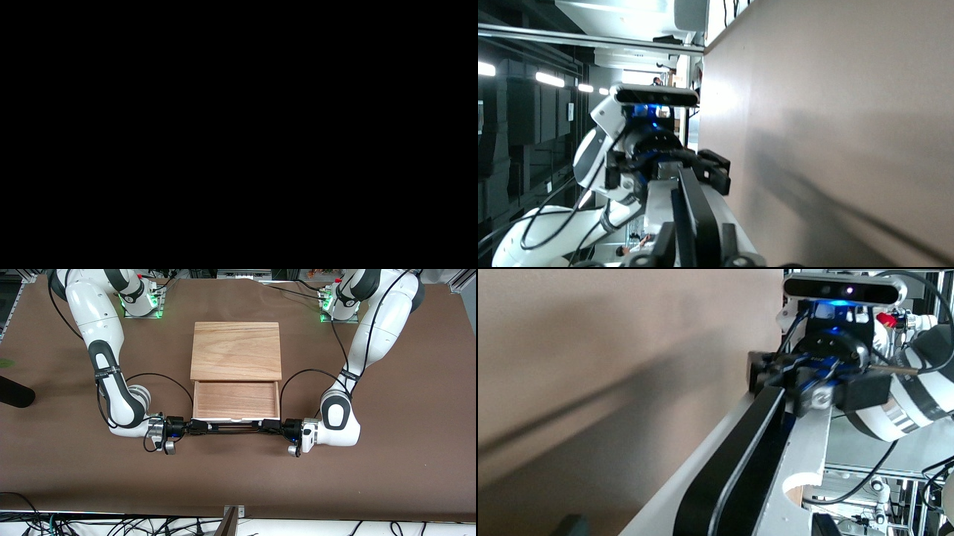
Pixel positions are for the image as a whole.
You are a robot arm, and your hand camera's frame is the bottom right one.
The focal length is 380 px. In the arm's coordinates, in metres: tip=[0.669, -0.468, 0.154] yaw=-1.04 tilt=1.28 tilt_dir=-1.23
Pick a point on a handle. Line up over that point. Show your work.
Handle: at (741, 463)
Going straight down, the gripper lands at: (701, 522)
Gap right in the image ≈ 0.005 m
Gap up in the image ≈ 0.028 m
Image right, in the arm's axes = (cos(yaw), sin(yaw)) = (cos(-1.04), sin(-1.04)) = (0.506, -0.862)
Image up, in the arm's axes = (-sin(yaw), cos(yaw)) = (0.862, 0.506)
Move = gap right × image right + gap up × image up = 0.005 × (0.506, -0.862) + 0.028 × (0.862, 0.506) = (0.027, 0.010) m
Goal = tip + move = (0.669, -0.468) + (0.027, 0.010) = (0.696, -0.458) m
Distance to move = √(0.027² + 0.010²) = 0.029 m
Lined up to begin with (within 0.02 m)? 0.029 ≥ 0.02, so no
